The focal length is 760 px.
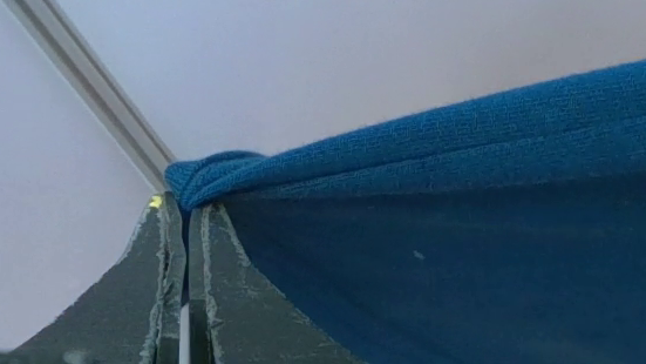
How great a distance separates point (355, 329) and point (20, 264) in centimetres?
59.4

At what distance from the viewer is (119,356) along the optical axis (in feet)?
0.239

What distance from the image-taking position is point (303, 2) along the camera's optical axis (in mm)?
734

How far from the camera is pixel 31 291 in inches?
27.80

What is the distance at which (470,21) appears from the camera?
76.6 cm

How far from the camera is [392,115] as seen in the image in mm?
856

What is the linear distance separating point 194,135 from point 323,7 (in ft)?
0.715

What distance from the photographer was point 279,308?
0.092 meters

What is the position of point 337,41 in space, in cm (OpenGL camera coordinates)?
(1.2, 14.2, -77.2)

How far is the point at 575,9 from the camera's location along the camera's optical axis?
30.18 inches

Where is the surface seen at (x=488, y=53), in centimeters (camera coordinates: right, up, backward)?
(16.2, 13.1, -79.7)

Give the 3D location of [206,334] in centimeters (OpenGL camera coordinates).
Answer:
(-1.3, -1.6, -8.3)

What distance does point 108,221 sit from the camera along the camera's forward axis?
0.796 m

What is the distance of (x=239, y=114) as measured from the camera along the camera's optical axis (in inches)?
32.75
